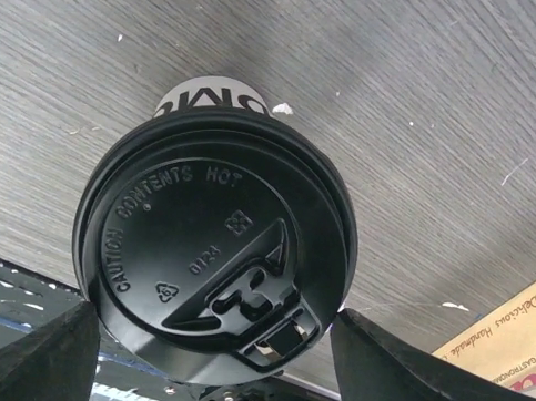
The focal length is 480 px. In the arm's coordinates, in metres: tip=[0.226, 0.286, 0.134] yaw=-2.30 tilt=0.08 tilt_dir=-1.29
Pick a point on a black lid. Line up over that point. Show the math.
Black lid: at (214, 232)
Where the gripper would land: (214, 307)
Error right in the picture ≈ 0.001 m
Error up in the picture ≈ 0.028 m
Picture right, in the arm's axes = (cos(yaw), sin(yaw)) = (cos(-2.30), sin(-2.30)) = (-0.666, -0.746)
Picture up, in the arm's axes = (-sin(yaw), cos(yaw)) = (0.746, -0.666)
Move = error right × picture right + error up × picture up = 0.001 × (-0.666, -0.746) + 0.028 × (0.746, -0.666) = (0.020, -0.019) m
New position = tip + move = (0.226, 0.286) + (0.020, -0.019) = (0.246, 0.267) m
Length of the move = √(0.020² + (-0.019)²) = 0.028 m
Lined up to begin with (within 0.02 m)? 0.028 ≥ 0.02, so no
